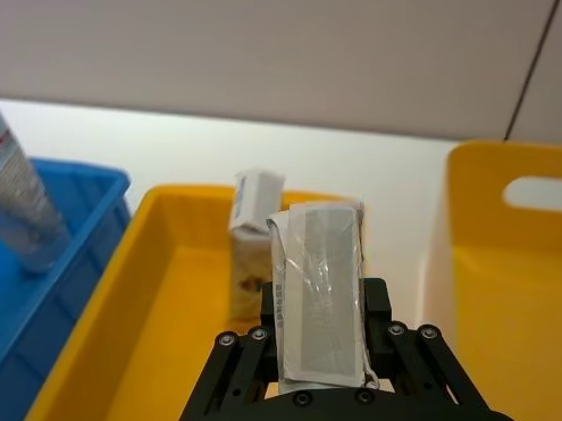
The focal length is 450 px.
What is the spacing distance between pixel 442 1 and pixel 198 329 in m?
0.381

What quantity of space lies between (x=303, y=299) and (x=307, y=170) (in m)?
0.366

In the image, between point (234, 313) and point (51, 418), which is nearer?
point (51, 418)

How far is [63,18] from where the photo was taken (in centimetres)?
52.7

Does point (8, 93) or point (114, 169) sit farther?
point (8, 93)

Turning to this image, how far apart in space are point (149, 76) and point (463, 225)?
0.408m

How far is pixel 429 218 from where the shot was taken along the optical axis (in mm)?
446

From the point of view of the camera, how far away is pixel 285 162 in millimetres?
515

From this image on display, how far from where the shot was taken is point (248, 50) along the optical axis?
51.1 cm

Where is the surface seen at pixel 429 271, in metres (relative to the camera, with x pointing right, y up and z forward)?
(0.131, -0.054, 0.384)

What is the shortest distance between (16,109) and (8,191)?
1.089ft

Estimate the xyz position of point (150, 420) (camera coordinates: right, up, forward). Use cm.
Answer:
(-9.0, -14.6, 30.7)

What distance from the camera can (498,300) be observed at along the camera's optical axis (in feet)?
1.204

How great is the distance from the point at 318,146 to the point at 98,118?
0.284 metres

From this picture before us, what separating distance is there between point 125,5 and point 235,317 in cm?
36.7

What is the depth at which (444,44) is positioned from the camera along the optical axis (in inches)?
18.22

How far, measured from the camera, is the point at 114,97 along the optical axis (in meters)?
0.594

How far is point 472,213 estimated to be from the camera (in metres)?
0.371

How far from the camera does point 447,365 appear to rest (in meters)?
0.135

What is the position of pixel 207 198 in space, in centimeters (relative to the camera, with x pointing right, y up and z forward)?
(-6.0, 1.0, 37.1)

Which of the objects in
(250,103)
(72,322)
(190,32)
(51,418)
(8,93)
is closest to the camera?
(51,418)

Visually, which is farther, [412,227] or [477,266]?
[412,227]

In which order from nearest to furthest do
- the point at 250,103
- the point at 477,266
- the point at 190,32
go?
the point at 477,266
the point at 190,32
the point at 250,103
